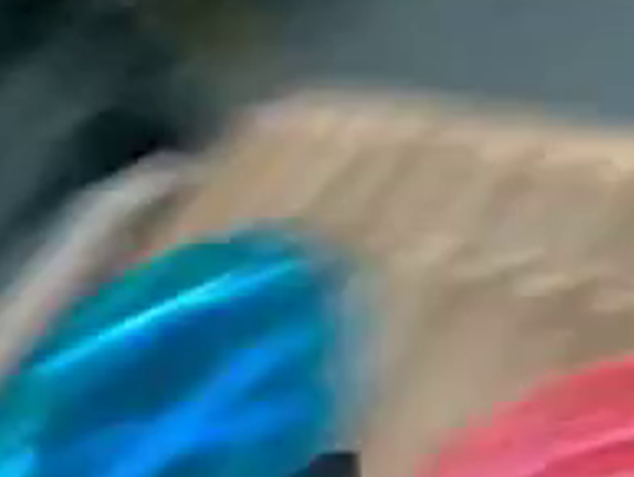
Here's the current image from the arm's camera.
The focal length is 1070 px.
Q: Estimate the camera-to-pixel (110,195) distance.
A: About 897 millimeters
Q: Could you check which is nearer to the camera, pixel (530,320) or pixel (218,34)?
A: Pixel (530,320)
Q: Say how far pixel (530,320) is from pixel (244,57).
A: About 2757 millimeters
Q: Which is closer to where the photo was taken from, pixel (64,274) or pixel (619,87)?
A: Pixel (64,274)
